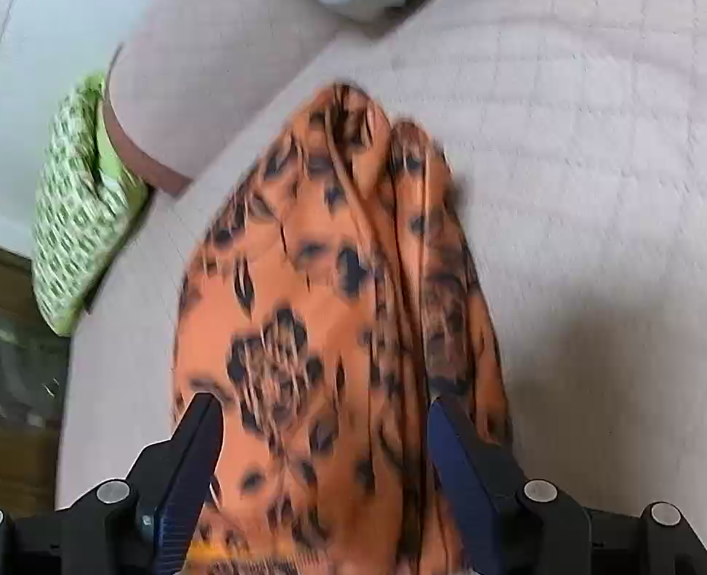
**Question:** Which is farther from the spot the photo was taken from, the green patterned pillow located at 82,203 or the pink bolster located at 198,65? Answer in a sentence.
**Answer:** Depth comparison of the green patterned pillow located at 82,203 and the pink bolster located at 198,65: the farther is the green patterned pillow.

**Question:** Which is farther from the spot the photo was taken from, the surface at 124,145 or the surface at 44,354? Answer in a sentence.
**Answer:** Depth comparison of the surface at 124,145 and the surface at 44,354: the farther is the surface at 44,354.

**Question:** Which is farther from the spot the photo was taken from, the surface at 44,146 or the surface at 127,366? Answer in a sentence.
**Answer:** Depth comparison of the surface at 44,146 and the surface at 127,366: the farther is the surface at 44,146.

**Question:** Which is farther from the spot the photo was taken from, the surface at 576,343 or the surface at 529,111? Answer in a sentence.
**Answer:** Depth comparison of the surface at 576,343 and the surface at 529,111: the farther is the surface at 529,111.

